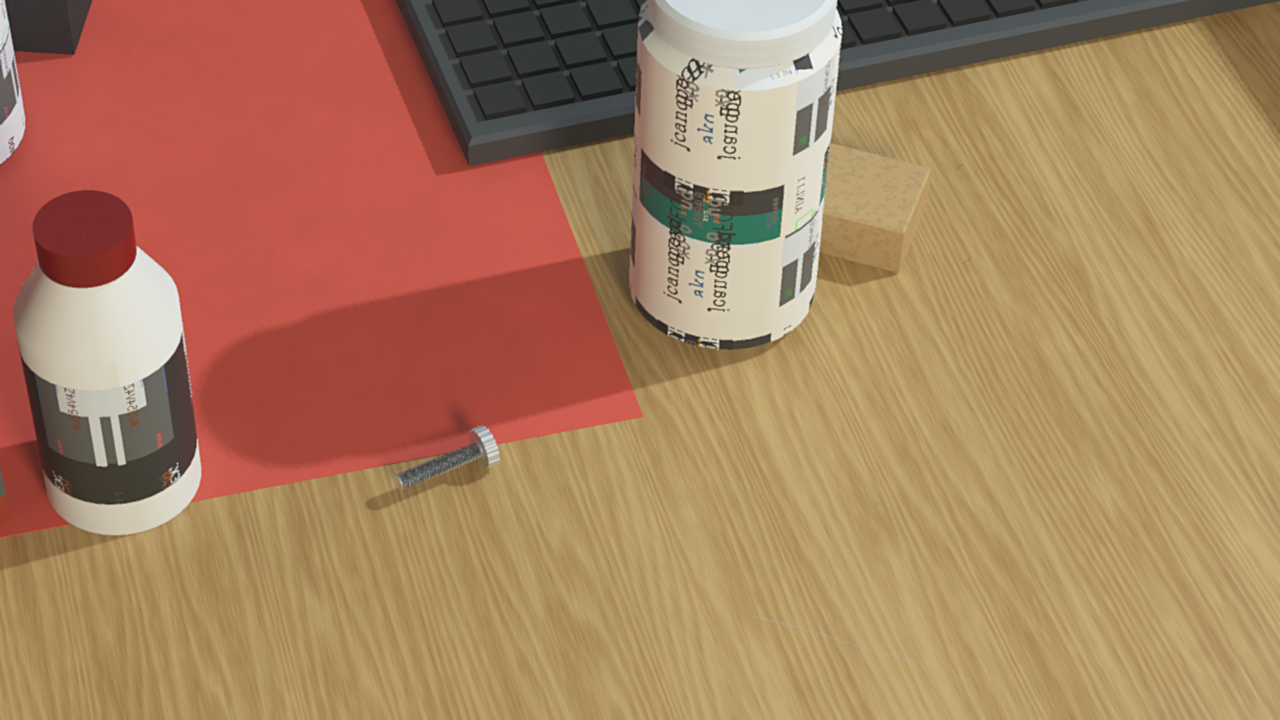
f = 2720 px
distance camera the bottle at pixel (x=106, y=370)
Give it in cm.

83.4

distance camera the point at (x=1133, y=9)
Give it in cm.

107.5

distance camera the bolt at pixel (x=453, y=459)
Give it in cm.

90.3

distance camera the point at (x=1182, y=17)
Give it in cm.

108.7

